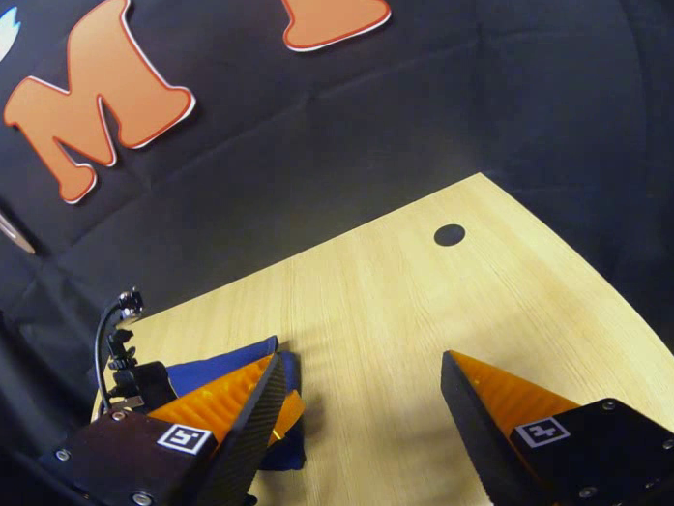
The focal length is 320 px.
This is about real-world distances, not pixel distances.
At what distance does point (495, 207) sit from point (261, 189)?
1.324 ft

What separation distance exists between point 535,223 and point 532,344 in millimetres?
225

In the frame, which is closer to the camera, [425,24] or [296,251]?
[425,24]

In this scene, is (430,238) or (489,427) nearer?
(489,427)

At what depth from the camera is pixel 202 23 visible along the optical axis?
28.2 centimetres

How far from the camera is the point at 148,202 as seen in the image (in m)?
0.491

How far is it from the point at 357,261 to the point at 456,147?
0.295 metres

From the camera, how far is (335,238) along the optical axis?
62.4 centimetres

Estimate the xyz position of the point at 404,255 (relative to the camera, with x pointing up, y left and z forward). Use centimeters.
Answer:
(-0.6, -10.9, 49.2)

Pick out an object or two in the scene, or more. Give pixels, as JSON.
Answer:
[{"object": "small stand", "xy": [119, 347]}]

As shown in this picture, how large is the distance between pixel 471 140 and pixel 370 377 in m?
0.471

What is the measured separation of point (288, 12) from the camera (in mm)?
295

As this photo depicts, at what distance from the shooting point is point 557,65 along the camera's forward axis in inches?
13.61

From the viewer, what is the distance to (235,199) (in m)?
0.524

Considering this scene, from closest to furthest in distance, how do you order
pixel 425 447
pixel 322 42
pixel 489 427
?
pixel 489 427, pixel 425 447, pixel 322 42

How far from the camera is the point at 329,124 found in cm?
44.3

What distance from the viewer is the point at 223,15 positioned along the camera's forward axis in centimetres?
28.1

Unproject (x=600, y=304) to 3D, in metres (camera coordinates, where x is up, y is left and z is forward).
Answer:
(-0.079, -0.309, 0.265)
